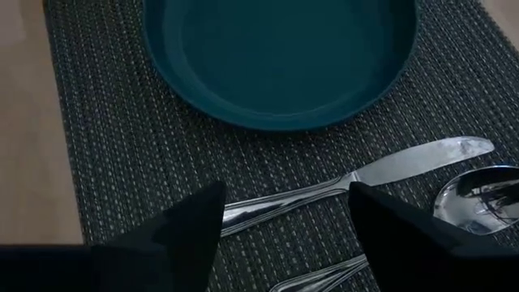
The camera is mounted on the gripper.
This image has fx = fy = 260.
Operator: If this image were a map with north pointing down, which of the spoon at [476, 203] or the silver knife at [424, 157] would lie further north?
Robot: The spoon.
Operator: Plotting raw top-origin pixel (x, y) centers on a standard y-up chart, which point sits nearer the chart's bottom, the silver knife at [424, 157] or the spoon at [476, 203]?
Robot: The silver knife.
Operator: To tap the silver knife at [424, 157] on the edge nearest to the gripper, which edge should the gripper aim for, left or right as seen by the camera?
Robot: Left.
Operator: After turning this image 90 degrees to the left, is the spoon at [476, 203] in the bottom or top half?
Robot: Top.
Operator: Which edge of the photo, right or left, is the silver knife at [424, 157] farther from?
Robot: Left.
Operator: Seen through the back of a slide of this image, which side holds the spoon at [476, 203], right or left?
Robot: Left.
